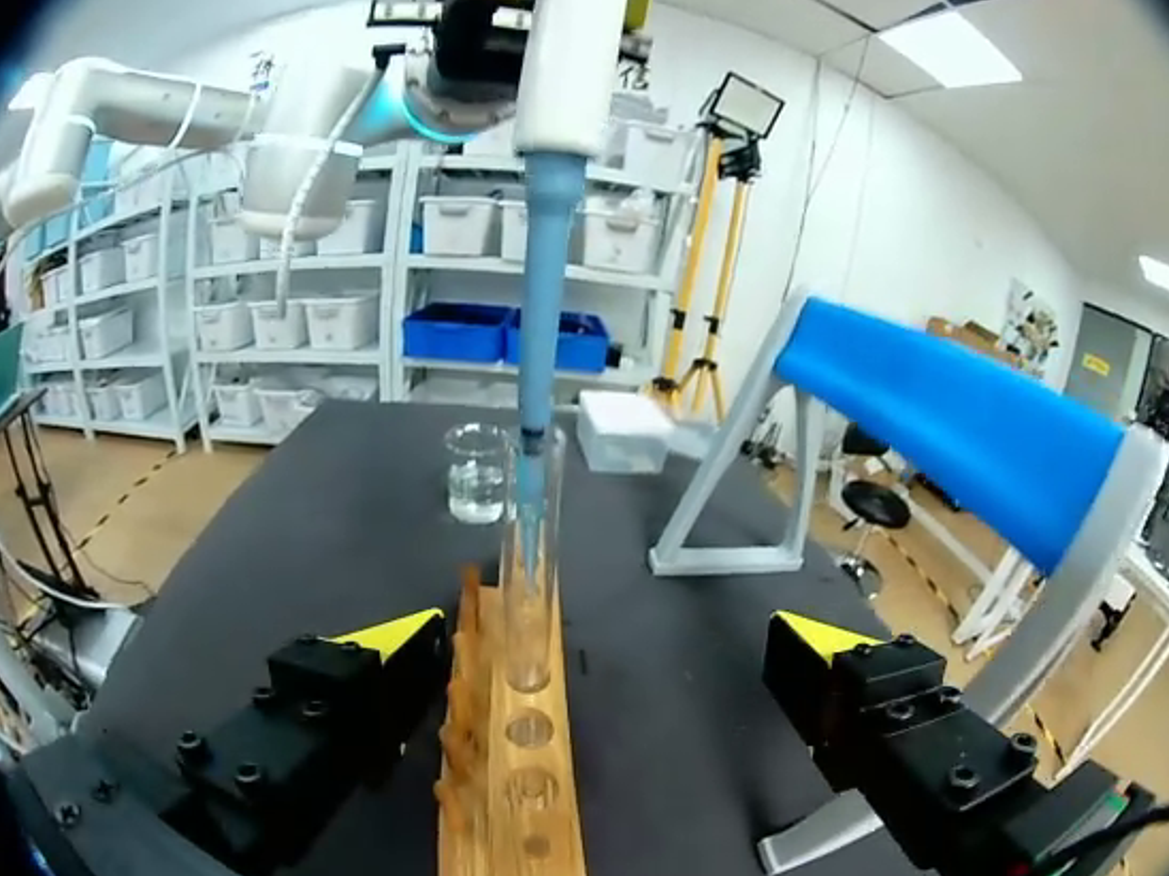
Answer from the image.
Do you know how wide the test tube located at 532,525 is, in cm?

The test tube located at 532,525: about 2.0 centimeters.

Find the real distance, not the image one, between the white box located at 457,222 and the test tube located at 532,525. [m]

1.697 meters or so.

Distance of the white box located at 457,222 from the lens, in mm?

The depth is 1468 millimeters.

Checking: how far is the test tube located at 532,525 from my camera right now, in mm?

I'd estimate 152 millimeters.

